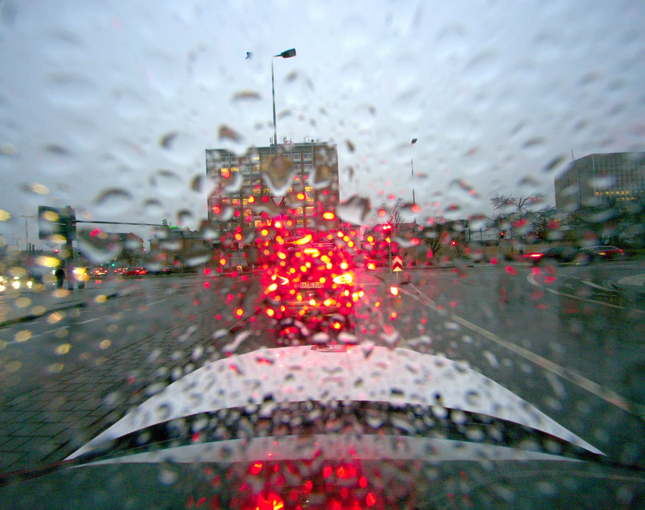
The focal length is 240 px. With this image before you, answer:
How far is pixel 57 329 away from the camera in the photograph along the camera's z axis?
592cm

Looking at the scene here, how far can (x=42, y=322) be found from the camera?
6.83 m

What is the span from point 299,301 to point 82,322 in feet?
20.7

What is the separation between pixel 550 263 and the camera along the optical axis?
1935 cm

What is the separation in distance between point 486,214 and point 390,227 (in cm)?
4497

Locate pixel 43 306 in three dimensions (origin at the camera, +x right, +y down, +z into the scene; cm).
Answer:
(-1171, 215, 995)

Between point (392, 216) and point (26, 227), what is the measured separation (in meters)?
85.4

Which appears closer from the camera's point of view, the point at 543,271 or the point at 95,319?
the point at 95,319

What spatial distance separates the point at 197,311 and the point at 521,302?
9.38 m

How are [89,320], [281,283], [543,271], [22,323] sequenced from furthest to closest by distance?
1. [543,271]
2. [22,323]
3. [89,320]
4. [281,283]

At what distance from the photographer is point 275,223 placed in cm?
1278

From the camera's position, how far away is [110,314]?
7345 millimetres

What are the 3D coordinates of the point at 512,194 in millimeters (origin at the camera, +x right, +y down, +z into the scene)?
(33374, -10382, 43362)

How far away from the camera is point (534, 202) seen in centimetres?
4423

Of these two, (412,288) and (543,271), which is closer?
(412,288)

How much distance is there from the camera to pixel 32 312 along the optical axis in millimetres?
8245

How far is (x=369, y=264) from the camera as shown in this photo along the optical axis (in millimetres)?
12766

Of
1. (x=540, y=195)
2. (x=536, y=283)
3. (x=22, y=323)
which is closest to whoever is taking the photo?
(x=22, y=323)

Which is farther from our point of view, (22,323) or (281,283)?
(22,323)

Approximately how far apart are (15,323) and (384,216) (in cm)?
1598

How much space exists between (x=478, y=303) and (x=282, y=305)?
19.2 ft

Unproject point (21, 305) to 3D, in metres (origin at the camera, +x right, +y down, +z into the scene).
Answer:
(-13.64, 2.28, 10.77)

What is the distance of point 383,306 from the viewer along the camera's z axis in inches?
486
